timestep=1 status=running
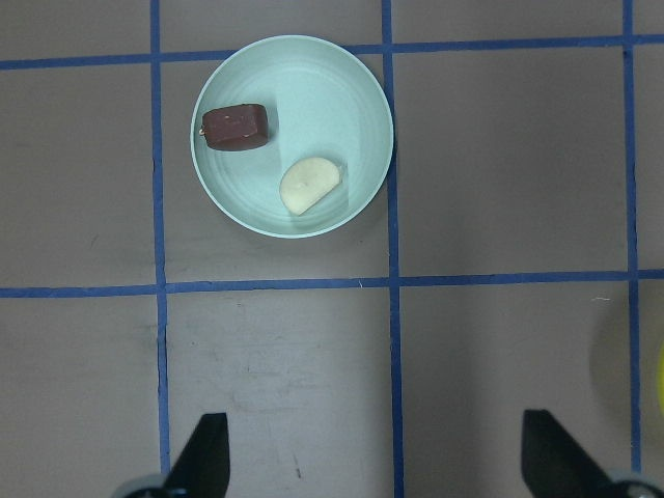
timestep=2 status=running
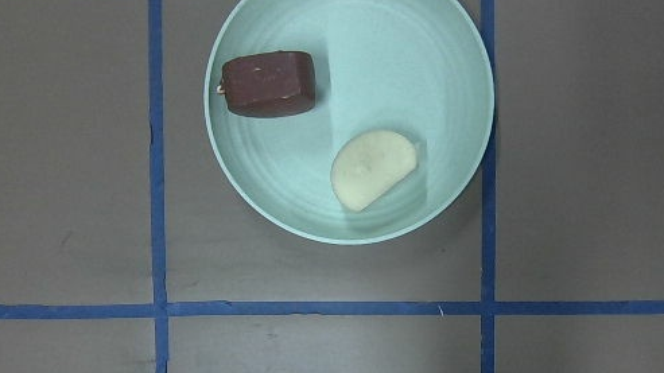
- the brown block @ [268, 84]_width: 0.04 m.
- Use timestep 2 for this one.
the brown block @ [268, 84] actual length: 0.06 m.
